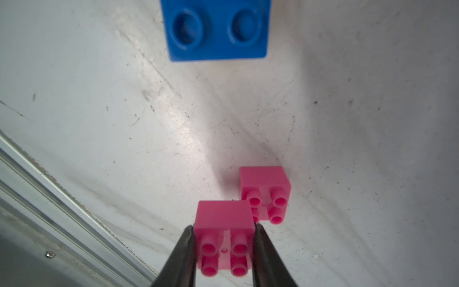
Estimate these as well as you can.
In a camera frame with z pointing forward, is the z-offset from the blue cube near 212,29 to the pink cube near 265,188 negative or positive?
positive

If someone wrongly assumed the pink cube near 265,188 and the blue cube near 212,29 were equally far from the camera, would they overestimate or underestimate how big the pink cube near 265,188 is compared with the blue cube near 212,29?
underestimate

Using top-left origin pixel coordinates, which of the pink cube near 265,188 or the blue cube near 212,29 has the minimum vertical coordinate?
the blue cube

